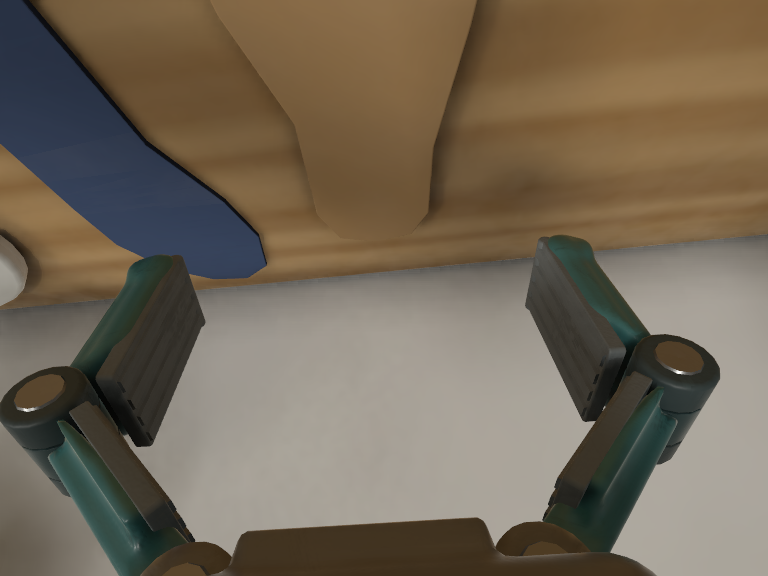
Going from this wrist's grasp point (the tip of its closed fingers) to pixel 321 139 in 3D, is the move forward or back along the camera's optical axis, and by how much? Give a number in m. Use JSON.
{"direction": "forward", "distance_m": 0.064}

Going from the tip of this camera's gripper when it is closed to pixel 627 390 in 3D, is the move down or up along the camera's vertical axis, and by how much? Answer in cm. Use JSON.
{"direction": "down", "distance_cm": 2.1}

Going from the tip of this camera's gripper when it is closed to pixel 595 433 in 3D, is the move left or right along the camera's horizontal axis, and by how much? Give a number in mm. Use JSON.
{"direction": "right", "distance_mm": 42}

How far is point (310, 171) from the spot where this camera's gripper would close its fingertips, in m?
0.103

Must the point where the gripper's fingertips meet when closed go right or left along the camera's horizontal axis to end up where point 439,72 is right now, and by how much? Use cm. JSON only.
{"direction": "right", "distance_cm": 2.6}

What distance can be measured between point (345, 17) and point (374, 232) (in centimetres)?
13.9

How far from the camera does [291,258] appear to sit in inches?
12.76

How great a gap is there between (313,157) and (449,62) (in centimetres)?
7.4

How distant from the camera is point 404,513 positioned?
11.56 inches

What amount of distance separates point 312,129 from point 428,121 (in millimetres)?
48

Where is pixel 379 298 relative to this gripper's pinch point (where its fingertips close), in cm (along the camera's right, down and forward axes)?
(0.2, 1.0, 21.3)

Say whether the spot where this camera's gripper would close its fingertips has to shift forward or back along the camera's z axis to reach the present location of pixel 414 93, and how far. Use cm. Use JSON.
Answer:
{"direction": "forward", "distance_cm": 4.2}

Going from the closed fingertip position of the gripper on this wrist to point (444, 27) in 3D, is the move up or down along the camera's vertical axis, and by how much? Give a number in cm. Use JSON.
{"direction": "up", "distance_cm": 8.2}

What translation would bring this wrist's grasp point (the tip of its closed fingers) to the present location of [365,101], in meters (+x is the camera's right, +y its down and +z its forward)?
(-0.001, -0.069, 0.045)

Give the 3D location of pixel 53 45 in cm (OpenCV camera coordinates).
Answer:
(-11.2, -8.2, 15.9)

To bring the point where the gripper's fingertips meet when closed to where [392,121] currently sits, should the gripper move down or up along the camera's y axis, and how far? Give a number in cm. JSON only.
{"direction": "up", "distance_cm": 6.5}

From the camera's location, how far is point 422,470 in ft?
0.989

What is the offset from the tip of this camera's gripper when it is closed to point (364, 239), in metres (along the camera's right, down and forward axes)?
(-0.006, -0.027, 0.148)

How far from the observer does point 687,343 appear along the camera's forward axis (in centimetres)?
9.4

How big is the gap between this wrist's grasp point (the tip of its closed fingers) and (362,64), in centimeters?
8.1
